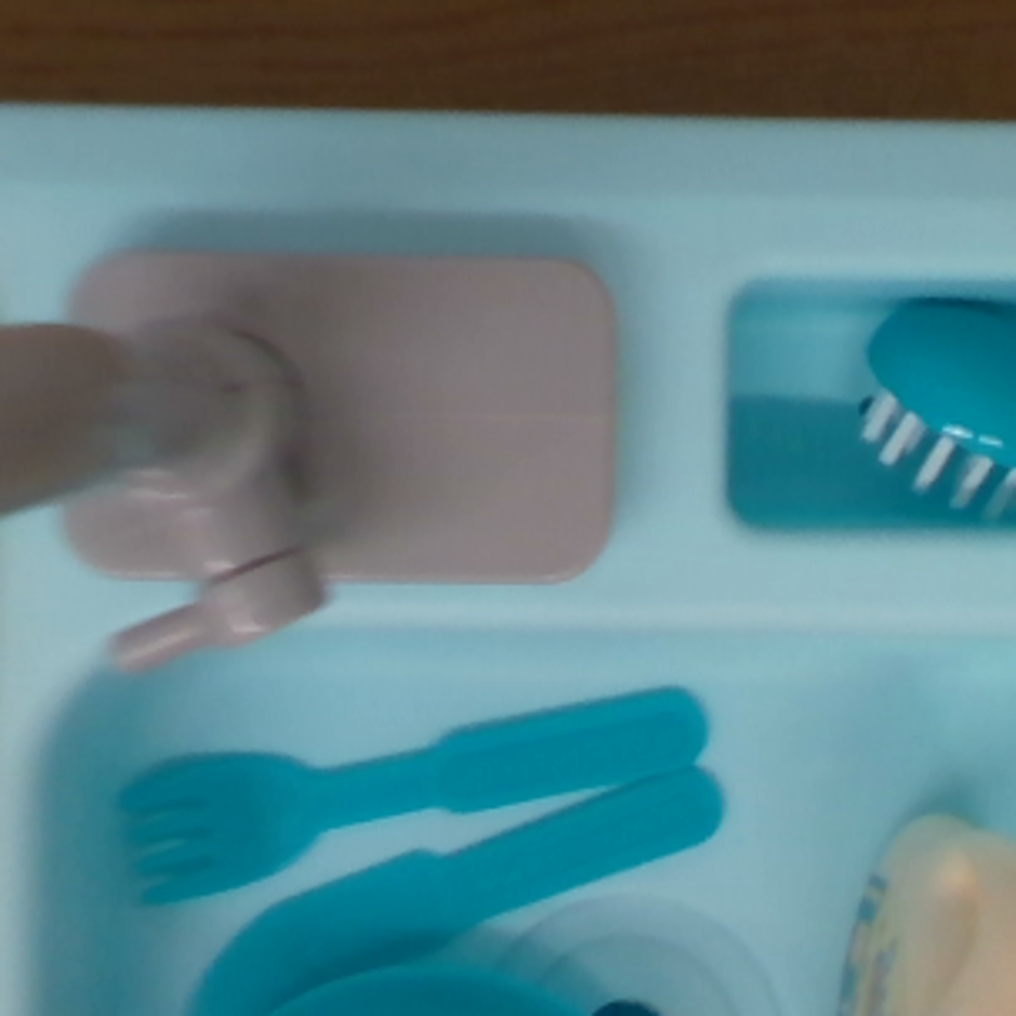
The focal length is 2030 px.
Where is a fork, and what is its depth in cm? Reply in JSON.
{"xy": [215, 820], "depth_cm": 37.6}
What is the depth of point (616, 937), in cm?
38.2
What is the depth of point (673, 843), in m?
0.379
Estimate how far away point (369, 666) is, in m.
0.378
